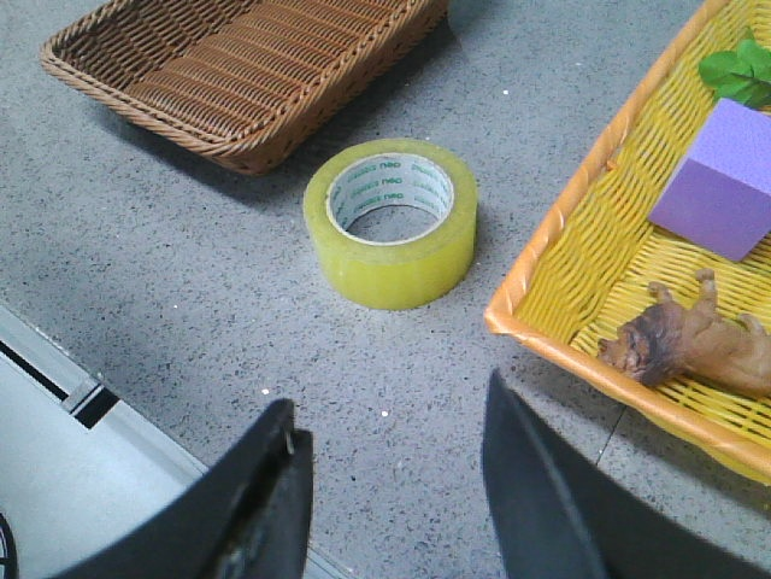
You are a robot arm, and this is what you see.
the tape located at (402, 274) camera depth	14 in
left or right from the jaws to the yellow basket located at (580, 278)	Right
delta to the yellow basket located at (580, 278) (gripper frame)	Right: 4 in, down: 2 in and forward: 9 in
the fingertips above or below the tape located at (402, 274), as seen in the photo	Below
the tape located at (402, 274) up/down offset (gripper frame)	Down: 2 in
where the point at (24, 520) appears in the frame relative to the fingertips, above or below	Below
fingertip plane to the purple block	10 in
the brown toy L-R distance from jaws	Right: 6 in
